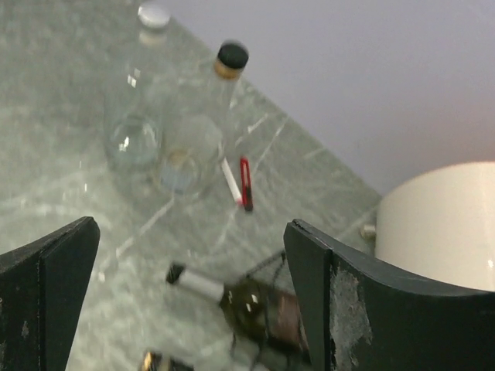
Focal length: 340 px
Prompt: Does the black cap @ x=233, y=53 or the bottle @ x=247, y=299 sit farther from the camera? Use a full sentence.
Response: Depth comparison of the black cap @ x=233, y=53 and the bottle @ x=247, y=299: the farther is the bottle.

Prompt: I'm about to grab the black cap @ x=233, y=53. How wide is it? Use a full sentence.
Response: The real width of the black cap @ x=233, y=53 is roughly 28 millimeters.

